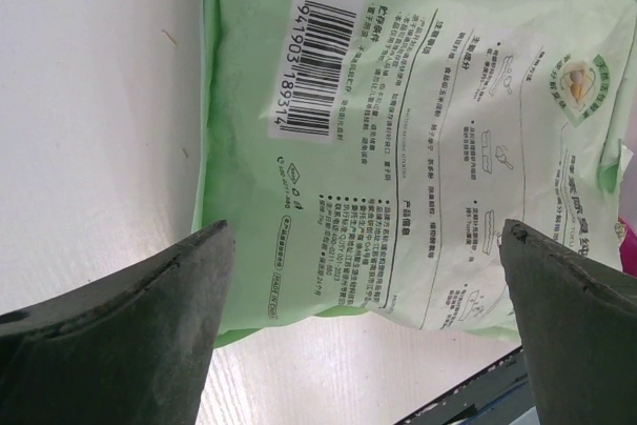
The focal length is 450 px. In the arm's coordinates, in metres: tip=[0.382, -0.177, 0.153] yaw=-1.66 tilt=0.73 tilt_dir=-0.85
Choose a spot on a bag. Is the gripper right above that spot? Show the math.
Bag: at (416, 99)
Going straight down, the gripper lands at: (277, 158)
Offset right in the picture ≈ 0.073 m
Offset up in the picture ≈ 0.022 m
Picture right, in the arm's axes = (cos(yaw), sin(yaw)) = (cos(-1.66), sin(-1.66)) = (-0.089, -0.996)
Picture up, in the arm's axes = (-sin(yaw), cos(yaw)) = (0.996, -0.089)
Move = offset right · picture right + offset up · picture up = 0.073 · (-0.089, -0.996) + 0.022 · (0.996, -0.089) = (0.015, -0.075) m
Goal = tip + move = (0.382, -0.177) + (0.015, -0.075) = (0.397, -0.252) m
Length of the move = √(0.015² + (-0.075)²) = 0.076 m
Lined up (within 0.02 m)? 0.076 ≥ 0.02, so no
